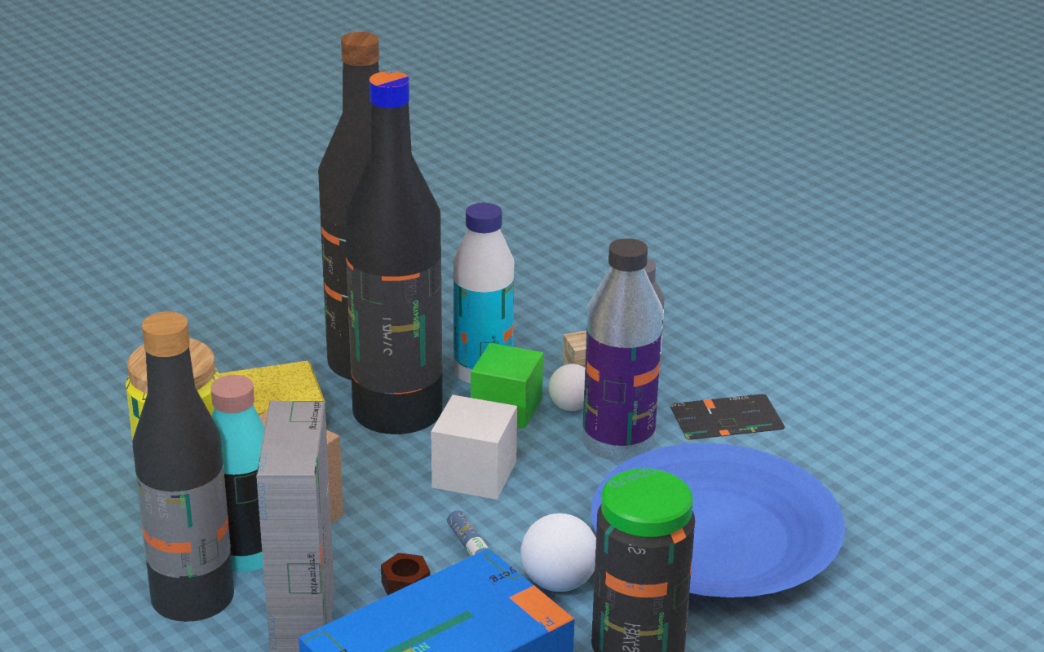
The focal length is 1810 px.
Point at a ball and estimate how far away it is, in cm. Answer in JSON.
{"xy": [559, 552], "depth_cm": 129.4}
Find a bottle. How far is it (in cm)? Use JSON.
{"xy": [481, 288], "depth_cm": 151.3}
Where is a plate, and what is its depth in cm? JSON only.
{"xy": [748, 517], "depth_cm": 140.1}
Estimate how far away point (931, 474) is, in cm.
146.0
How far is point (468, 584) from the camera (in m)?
1.24
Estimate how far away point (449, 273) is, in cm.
172.9
